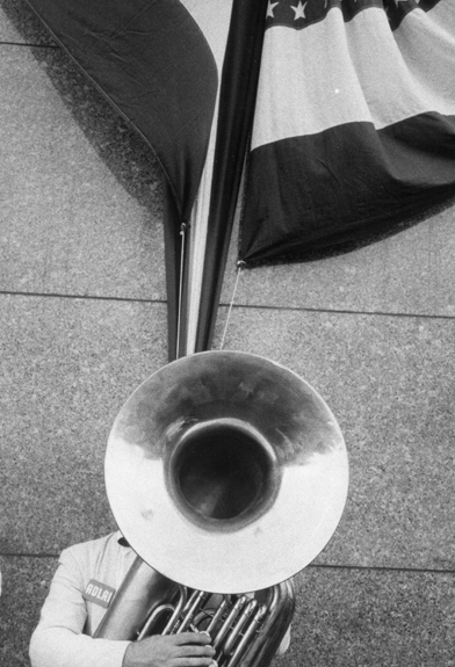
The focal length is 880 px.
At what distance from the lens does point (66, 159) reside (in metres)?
4.10

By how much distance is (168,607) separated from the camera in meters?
2.64

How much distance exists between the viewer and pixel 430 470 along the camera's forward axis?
3.79 meters

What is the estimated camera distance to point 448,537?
3.70 m

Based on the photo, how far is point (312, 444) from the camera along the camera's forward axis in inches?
104

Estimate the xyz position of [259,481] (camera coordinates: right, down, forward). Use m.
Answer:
(0.10, 0.45, 2.64)

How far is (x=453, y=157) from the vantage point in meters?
4.01

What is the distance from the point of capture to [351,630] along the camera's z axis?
11.7ft

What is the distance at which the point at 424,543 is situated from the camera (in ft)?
12.1

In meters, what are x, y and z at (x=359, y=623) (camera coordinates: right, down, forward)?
(0.54, 1.19, 3.57)

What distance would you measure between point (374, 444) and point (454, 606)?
740mm

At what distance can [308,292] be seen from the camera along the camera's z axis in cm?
400

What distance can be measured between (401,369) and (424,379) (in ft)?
0.37

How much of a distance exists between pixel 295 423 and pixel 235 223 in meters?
1.57

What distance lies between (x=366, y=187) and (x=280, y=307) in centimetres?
65

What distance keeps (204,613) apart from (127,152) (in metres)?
2.30

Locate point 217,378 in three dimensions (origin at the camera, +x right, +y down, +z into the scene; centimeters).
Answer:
(-3, 14, 264)

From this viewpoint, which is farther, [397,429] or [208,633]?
[397,429]

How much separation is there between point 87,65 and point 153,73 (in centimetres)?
31

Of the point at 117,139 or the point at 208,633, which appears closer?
the point at 208,633
